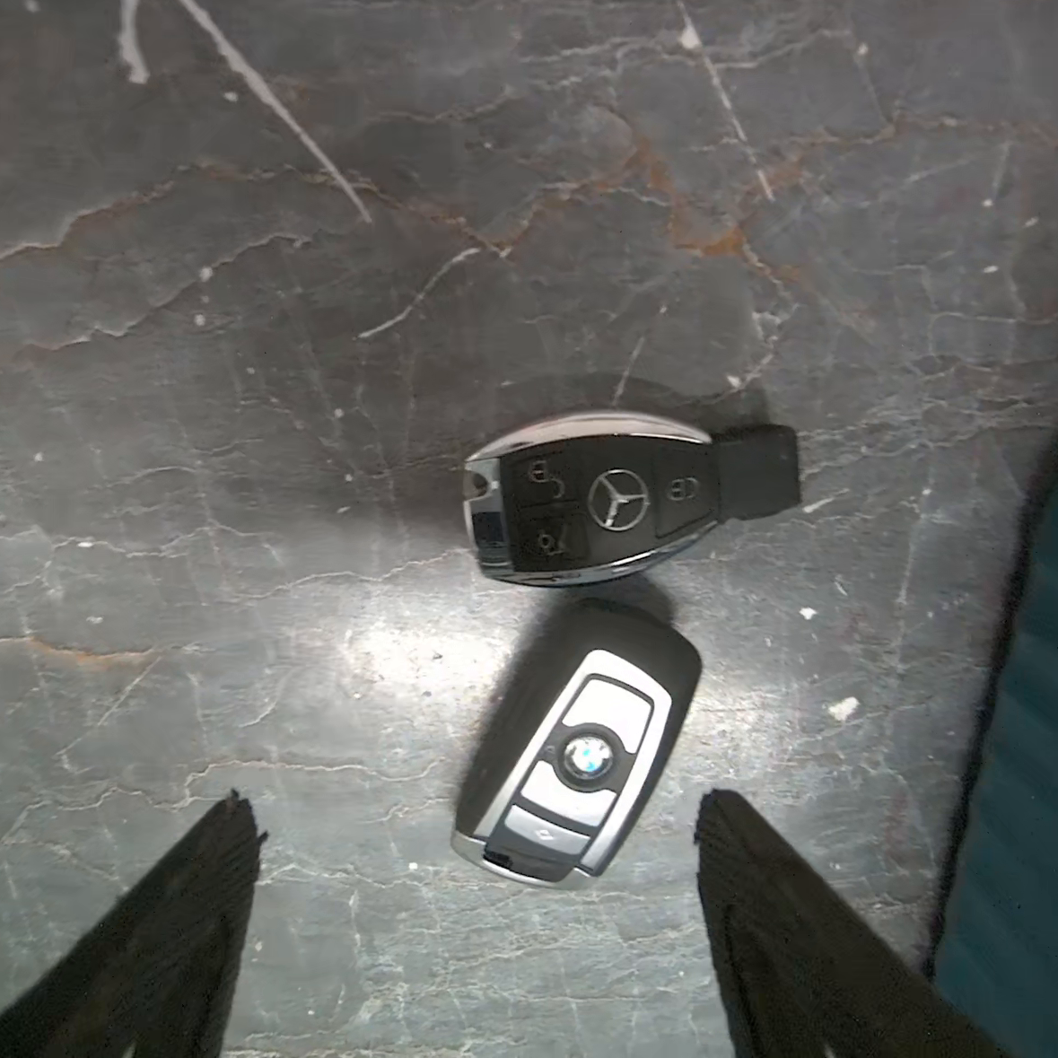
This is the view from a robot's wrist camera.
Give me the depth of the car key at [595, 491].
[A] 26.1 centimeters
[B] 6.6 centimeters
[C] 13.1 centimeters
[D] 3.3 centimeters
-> C
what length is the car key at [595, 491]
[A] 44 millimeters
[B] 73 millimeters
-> B
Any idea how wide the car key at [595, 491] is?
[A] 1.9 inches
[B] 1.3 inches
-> B
